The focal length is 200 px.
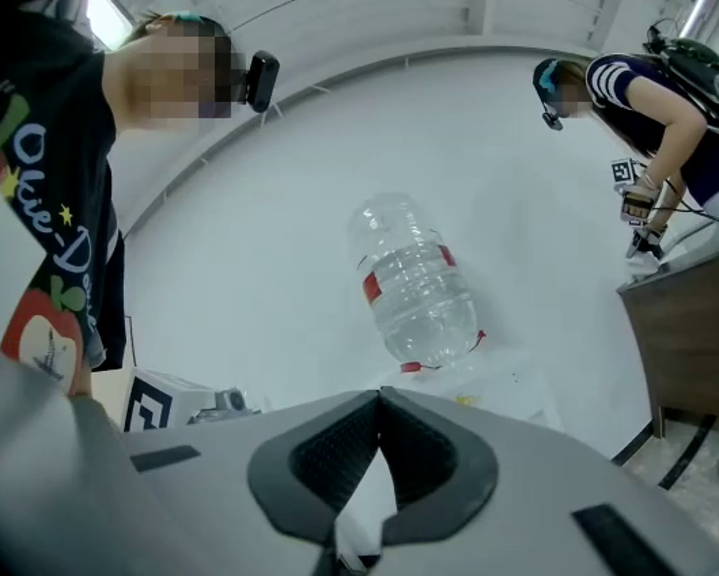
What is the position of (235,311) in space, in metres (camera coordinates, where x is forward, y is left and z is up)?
(0.802, 0.518, -0.100)

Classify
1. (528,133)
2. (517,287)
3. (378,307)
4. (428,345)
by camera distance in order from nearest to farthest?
(428,345), (378,307), (517,287), (528,133)

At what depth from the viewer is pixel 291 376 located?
2.210ft

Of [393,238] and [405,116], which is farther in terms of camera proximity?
[405,116]

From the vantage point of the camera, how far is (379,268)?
0.439 metres

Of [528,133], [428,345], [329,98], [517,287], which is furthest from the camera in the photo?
[329,98]

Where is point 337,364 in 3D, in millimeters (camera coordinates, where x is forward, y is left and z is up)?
(640, 72, -246)

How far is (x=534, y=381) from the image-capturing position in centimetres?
25.3

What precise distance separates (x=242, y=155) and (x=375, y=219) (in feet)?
3.913

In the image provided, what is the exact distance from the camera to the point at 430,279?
15.81 inches

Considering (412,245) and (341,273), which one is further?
(341,273)

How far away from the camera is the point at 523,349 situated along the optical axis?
20.74 inches

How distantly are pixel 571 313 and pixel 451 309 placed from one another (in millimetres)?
550

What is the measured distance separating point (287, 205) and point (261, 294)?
39.7 cm

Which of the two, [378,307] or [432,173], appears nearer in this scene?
[378,307]

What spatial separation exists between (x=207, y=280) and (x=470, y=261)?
1.154m

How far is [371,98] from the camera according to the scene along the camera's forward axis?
0.946 metres

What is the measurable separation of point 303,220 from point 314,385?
0.621 m

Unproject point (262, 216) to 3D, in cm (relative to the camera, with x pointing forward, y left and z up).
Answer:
(88.3, 44.7, 32.4)

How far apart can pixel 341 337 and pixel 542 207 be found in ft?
2.973

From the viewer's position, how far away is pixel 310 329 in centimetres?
69.2

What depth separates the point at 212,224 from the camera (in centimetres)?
99.1

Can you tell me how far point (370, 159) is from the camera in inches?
32.01
